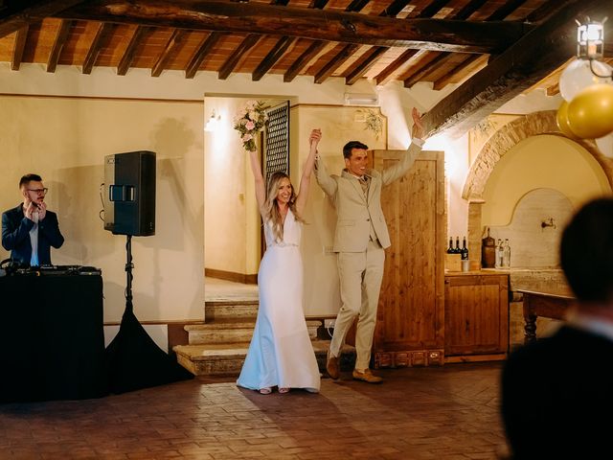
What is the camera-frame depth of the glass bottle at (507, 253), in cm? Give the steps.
Edge pixels: (507, 238), (507, 268)
Actual size parallel to the image plane ≈ 30.7 cm
Size in pixels = 268 − 238 = 30 px
Focal length ≈ 840 px
Depth = focal length × actual size / size in pixels = 840 × 30.7 / 30 = 859.6 cm
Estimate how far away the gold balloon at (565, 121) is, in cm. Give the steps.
Edge pixels: (563, 101), (572, 138)
Actual size parallel to the image plane ≈ 17.6 cm
Size in pixels = √((572 − 563)² + (138 − 101)²) = 38 px
Depth = focal length × actual size / size in pixels = 840 × 17.6 / 38 = 389.1 cm
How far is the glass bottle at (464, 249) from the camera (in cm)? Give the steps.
Edge pixels: (463, 237), (465, 260)
Actual size parallel to the image plane ≈ 22.9 cm
Size in pixels = √((465 − 463)² + (260 − 237)²) = 23 px
Depth = focal length × actual size / size in pixels = 840 × 22.9 / 23 = 836.3 cm
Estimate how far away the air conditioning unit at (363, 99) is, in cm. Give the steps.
Edge pixels: (344, 99), (378, 100)
Actual size parallel to the image plane ≈ 33.0 cm
Size in pixels = √((378 − 344)² + (100 − 99)²) = 34 px
Depth = focal length × actual size / size in pixels = 840 × 33.0 / 34 = 815.3 cm
